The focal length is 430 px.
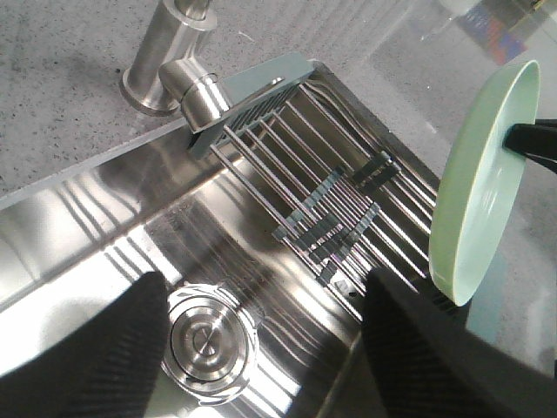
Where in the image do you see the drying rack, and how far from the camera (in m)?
(331, 186), 0.572 m

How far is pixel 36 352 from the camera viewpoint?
0.395 metres

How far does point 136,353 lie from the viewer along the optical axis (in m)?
0.088

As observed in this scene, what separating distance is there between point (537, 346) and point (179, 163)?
0.451 meters

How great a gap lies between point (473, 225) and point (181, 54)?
282 mm

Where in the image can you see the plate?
(479, 192)

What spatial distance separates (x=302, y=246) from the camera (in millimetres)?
463

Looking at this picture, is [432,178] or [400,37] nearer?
[432,178]

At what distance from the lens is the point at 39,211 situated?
0.297 metres

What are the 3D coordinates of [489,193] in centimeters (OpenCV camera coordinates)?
(19.7, 0.3, 38.8)

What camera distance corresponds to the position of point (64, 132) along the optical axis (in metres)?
0.312

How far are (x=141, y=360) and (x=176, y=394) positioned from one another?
1.319ft

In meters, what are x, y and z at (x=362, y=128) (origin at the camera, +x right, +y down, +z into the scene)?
(0.131, -0.088, 0.610)

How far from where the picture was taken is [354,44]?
0.715m

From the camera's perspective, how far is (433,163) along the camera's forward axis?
61.9 cm

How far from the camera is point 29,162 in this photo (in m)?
0.285

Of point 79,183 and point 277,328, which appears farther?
point 277,328

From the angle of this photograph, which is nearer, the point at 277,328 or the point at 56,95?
the point at 56,95

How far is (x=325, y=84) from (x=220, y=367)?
398mm
